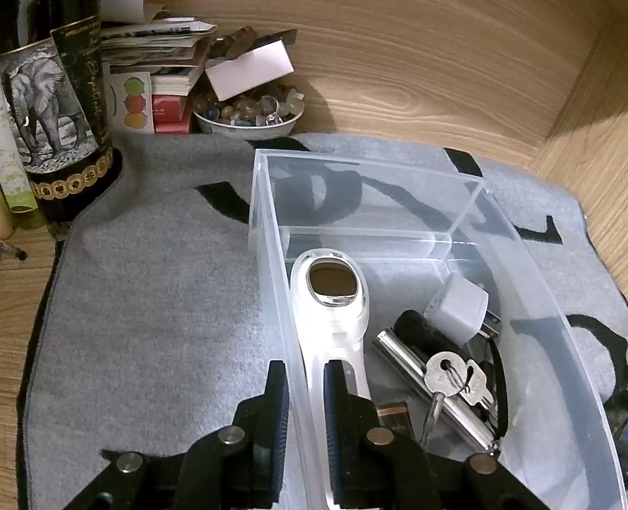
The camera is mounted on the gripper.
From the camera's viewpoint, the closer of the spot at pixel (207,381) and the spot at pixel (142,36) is the spot at pixel (207,381).
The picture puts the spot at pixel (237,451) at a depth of 7 centimeters.
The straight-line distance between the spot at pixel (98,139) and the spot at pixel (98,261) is 8 centimeters.
